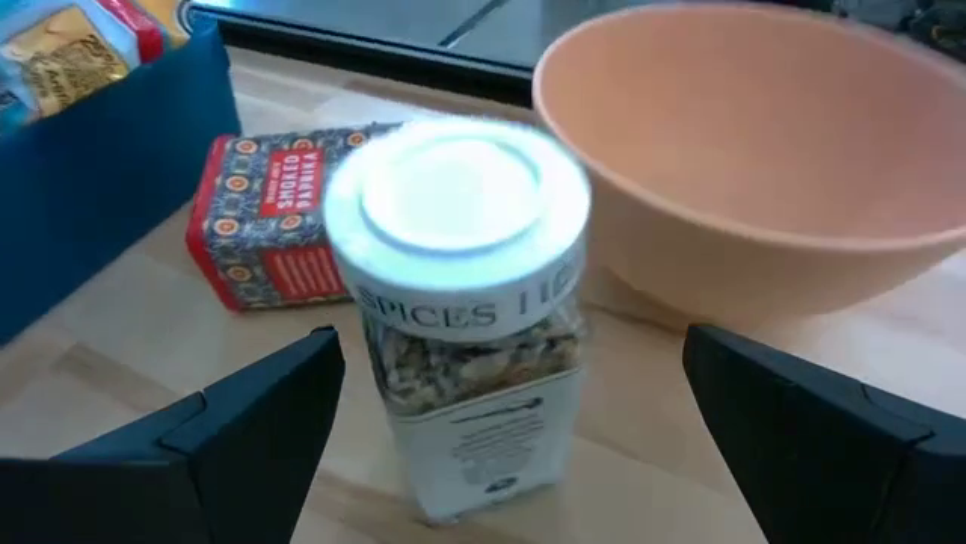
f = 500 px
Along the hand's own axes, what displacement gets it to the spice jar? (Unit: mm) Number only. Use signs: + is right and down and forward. -13, -23, -29
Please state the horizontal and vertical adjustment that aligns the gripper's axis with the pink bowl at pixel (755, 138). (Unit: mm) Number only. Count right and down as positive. 111, -34
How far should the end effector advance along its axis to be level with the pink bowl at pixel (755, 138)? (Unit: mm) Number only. 127
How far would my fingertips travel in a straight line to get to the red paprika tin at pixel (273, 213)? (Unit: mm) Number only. 115
